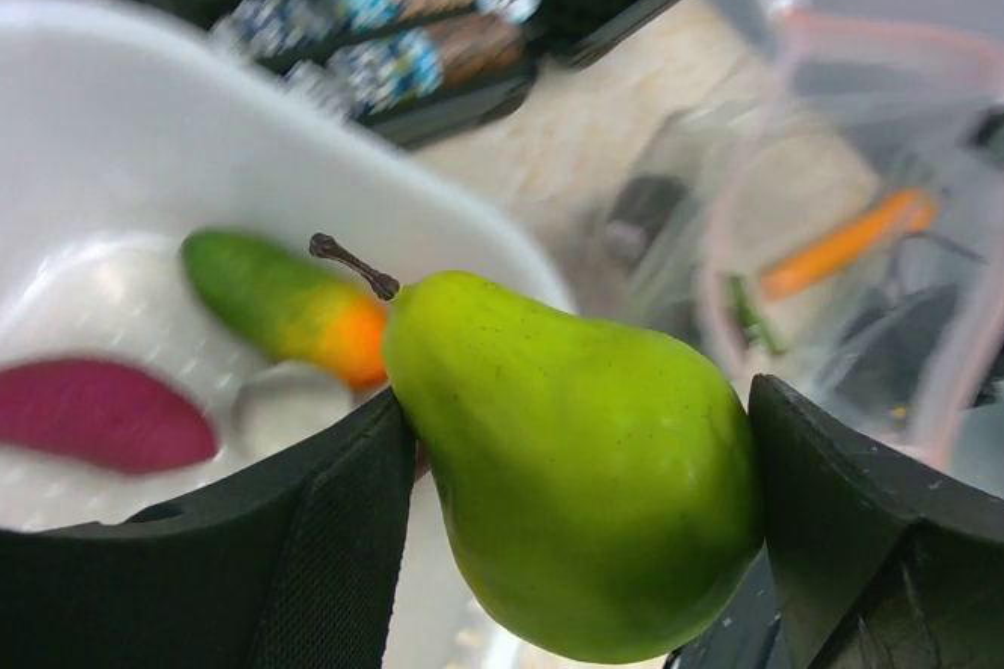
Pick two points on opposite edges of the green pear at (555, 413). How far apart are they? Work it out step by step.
Real span ≈ 5.7 cm
Opposite edges: (432, 471), (692, 349)
Apparent span = √((692 - 432)² + (471 - 349)²) = 287 px
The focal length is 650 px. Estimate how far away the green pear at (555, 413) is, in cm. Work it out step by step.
Depth = focal length · real span / apparent span = 650 · 5.7 / 287 = 12.9 cm
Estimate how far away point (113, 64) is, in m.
0.25
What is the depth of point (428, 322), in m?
0.13
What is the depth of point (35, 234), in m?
0.32
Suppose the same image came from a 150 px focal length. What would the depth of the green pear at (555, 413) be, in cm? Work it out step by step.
Depth = focal length · real span / apparent span = 150 · 5.7 / 287 = 3.0 cm
